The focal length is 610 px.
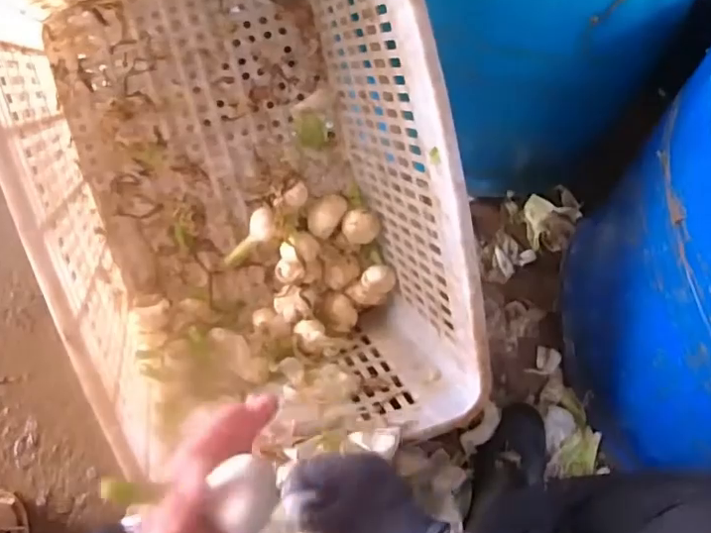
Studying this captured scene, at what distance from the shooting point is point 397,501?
385 millimetres

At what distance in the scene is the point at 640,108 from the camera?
0.789m

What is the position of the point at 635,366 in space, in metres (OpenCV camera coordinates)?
(0.325, 0.108, 0.640)

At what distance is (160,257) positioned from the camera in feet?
2.283

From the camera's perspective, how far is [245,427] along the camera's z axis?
346 mm

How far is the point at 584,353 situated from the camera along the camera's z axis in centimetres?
75.3

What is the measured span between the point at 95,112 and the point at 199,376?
32.6 cm

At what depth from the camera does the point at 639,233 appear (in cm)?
61.5

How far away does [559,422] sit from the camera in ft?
2.500

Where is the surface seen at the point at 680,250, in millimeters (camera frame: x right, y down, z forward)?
(315, -20, 526)

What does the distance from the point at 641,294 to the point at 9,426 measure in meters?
0.794

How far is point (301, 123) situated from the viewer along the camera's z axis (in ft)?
2.307

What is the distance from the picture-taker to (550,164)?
891 millimetres

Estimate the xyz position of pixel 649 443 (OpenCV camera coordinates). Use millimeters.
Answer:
(381, 215, 687)
